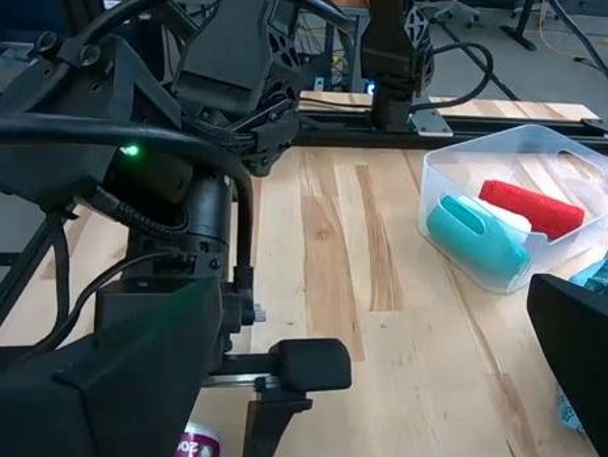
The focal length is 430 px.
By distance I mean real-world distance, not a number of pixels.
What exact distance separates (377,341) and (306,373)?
0.14m

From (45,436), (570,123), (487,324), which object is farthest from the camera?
(570,123)

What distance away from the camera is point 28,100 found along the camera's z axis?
18.8 centimetres

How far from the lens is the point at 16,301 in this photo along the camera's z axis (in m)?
0.36

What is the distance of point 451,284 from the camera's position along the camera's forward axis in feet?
1.26

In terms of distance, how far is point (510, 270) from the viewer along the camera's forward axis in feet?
1.17

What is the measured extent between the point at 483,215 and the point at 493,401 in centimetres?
16.0

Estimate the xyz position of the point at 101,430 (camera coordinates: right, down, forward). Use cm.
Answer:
(-2.9, 2.9, 6.4)

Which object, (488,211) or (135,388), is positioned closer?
(135,388)

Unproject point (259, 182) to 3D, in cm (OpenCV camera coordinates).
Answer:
(-5.0, -5.3, 50.2)

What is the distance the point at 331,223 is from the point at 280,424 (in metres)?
0.26

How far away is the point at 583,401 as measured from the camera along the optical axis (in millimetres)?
82

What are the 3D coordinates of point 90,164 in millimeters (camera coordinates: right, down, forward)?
(-82, -25, 172)

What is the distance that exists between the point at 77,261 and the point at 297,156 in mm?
274

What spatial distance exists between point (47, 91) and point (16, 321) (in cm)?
23.6

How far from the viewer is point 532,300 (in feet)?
0.34

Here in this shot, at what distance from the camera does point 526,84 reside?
318.9 centimetres

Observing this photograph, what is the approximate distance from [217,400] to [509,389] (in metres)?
0.21

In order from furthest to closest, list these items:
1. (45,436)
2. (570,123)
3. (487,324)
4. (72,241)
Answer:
(570,123) → (72,241) → (487,324) → (45,436)

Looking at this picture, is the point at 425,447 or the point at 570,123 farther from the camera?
the point at 570,123

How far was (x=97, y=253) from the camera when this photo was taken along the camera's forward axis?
405 mm

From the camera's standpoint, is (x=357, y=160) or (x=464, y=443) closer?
(x=464, y=443)

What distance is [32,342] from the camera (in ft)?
1.09
